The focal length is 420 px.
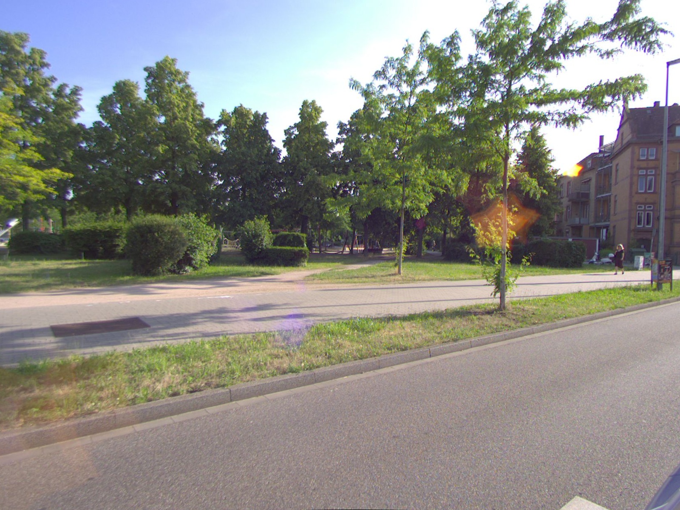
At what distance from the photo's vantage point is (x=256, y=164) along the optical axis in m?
30.2

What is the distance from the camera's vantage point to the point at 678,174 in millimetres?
42449

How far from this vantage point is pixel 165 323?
709 cm

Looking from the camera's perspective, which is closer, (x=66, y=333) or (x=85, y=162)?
(x=66, y=333)

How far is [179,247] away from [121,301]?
6472 millimetres

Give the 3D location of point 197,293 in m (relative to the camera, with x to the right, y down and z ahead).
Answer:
(-3.47, 0.90, 10.51)

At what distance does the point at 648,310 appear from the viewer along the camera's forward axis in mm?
10865

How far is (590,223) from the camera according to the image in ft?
197

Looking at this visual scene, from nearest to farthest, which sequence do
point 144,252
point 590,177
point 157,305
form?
1. point 157,305
2. point 144,252
3. point 590,177

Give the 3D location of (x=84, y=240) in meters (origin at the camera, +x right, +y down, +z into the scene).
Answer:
(-13.00, -0.71, 22.12)

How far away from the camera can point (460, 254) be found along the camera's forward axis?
1239 inches

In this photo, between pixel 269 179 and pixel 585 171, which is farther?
pixel 585 171

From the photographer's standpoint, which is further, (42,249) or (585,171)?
(585,171)

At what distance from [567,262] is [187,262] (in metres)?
24.6

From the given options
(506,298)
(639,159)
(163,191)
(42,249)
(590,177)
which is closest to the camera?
(506,298)

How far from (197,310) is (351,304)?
3.26m

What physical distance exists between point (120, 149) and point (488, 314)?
111ft

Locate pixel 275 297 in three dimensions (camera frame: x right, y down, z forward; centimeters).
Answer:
(-151, 97, 1004)

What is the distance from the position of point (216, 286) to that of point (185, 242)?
4.09 metres

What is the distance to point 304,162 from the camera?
30769 mm

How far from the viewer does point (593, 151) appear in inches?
2444

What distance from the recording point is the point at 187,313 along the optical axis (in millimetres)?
7896

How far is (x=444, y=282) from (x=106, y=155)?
3180 centimetres
